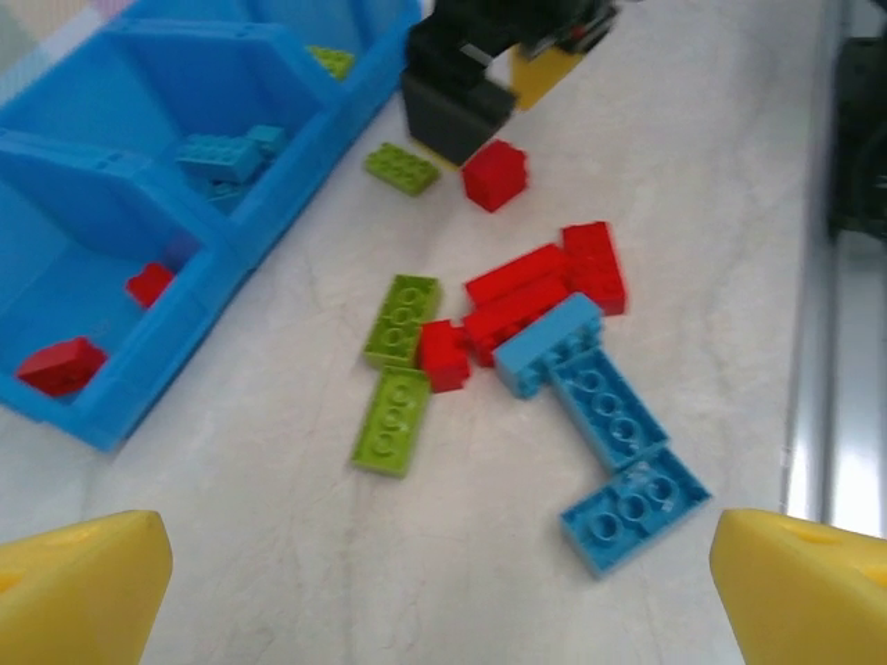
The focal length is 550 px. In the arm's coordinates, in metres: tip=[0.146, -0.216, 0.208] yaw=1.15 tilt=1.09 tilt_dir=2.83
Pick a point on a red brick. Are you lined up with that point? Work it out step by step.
Red brick: at (495, 175)
Where the gripper would land if it went straight down: (526, 654)
Error right in the image ≈ 0.012 m (as if seen from straight overhead; perspective puts the point's pixel left of the landing spot)
Error up in the image ≈ 0.292 m
Image right, in the arm's axes = (cos(yaw), sin(yaw)) = (cos(1.15), sin(1.15)) = (0.408, 0.913)
Image up, in the arm's axes = (-sin(yaw), cos(yaw)) = (-0.913, 0.408)
Move = error right × image right + error up × image up = 0.012 × (0.408, 0.913) + 0.292 × (-0.913, 0.408) = (-0.262, 0.130) m
Goal = tip + move = (0.146, -0.216) + (-0.262, 0.130) = (-0.116, -0.086) m
Distance to move = √((-0.262)² + 0.130²) = 0.292 m
Lined up (within 0.02 m)? 0.292 ≥ 0.02, so no
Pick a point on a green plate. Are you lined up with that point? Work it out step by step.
Green plate: at (404, 166)
Where the gripper would land if it went straight down: (526, 654)
Error right in the image ≈ -0.061 m
Error up in the image ≈ 0.345 m
Image right, in the arm's axes = (cos(yaw), sin(yaw)) = (cos(1.15), sin(1.15)) = (0.408, 0.913)
Image up, in the arm's axes = (-sin(yaw), cos(yaw)) = (-0.913, 0.408)
Move = error right × image right + error up × image up = -0.061 × (0.408, 0.913) + 0.345 × (-0.913, 0.408) = (-0.340, 0.085) m
Goal = tip + move = (0.146, -0.216) + (-0.340, 0.085) = (-0.194, -0.131) m
Distance to move = √((-0.340)² + 0.085²) = 0.350 m
Lined up (within 0.02 m)? 0.350 ≥ 0.02, so no
